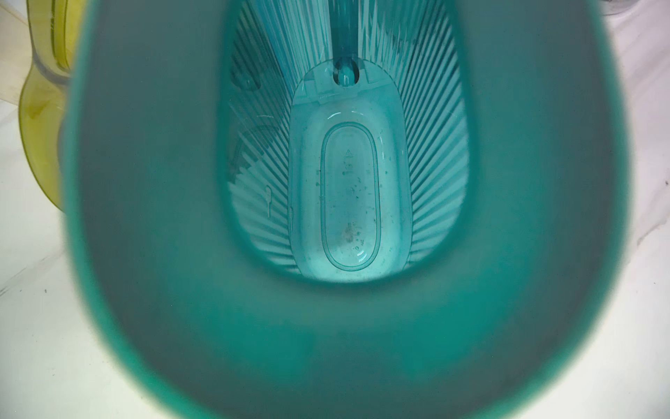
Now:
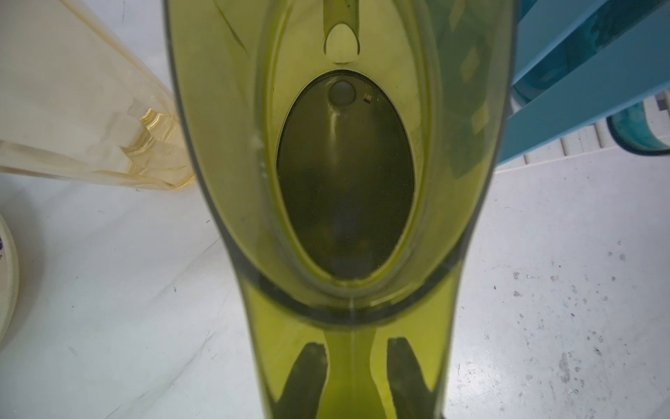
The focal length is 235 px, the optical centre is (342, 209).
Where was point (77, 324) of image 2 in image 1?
out of view
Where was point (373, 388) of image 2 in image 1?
moved
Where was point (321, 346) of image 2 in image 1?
moved
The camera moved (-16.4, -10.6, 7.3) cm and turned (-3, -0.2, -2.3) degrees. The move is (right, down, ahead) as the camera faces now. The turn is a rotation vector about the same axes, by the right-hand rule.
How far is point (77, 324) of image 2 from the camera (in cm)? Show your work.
Same point in image 1: out of view, so can't triangulate
Depth ≈ 16.8 cm
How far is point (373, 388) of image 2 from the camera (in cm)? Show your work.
Same point in image 1: it moved, so can't triangulate
Depth ≈ 5.0 cm
